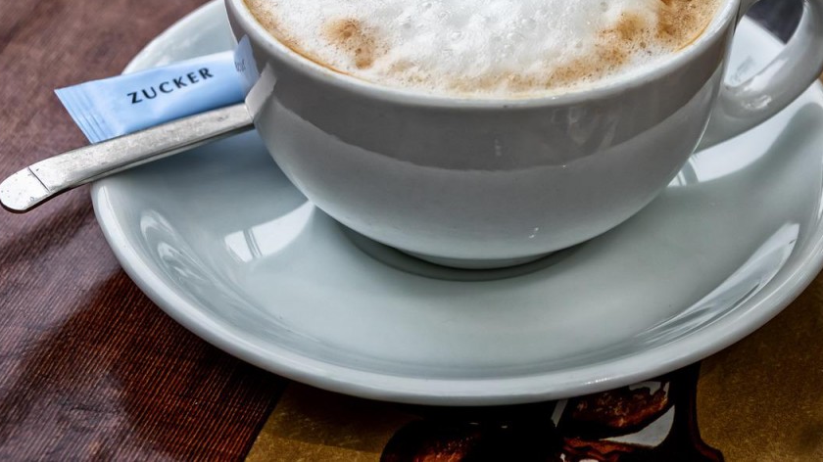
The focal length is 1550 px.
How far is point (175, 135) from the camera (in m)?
0.336
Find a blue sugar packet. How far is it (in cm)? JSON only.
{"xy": [155, 95], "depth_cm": 35.5}
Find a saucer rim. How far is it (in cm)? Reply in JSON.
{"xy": [483, 387], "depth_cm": 27.5}
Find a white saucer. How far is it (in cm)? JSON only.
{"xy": [479, 319], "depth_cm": 30.9}
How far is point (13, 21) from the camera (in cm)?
41.1
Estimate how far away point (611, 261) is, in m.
0.324
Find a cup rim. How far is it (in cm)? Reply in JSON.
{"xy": [475, 101], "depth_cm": 27.6}
